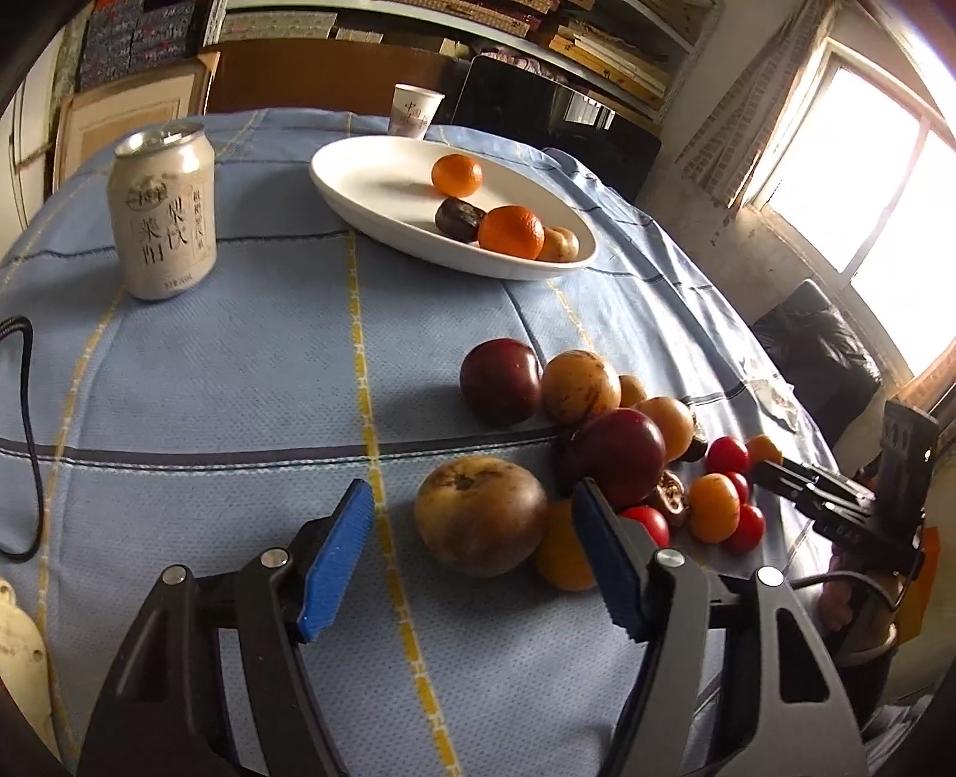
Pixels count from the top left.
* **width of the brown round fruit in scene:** 4.3 cm
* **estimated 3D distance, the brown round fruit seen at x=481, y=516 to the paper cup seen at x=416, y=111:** 51.7 cm
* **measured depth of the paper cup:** 39.1 cm
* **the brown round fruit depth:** 10.5 cm
